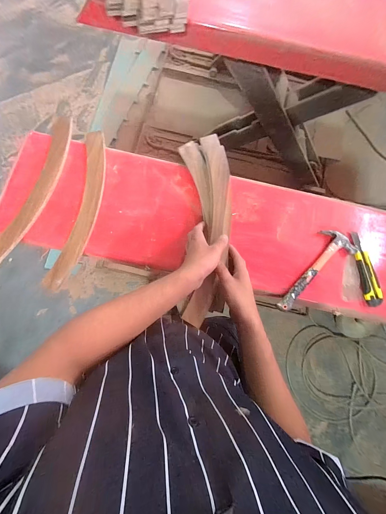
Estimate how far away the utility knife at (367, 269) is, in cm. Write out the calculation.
Edge pixels: (355, 232), (376, 306)
True size across the view ≈ 20.0 cm
Size in pixels = √((376 - 355)² + (306 - 232)²) = 77 px
Focal length ≈ 220 px
Distance from the camera = focal length × true size / size in pixels = 220 × 20.0 / 77 = 57.1 cm
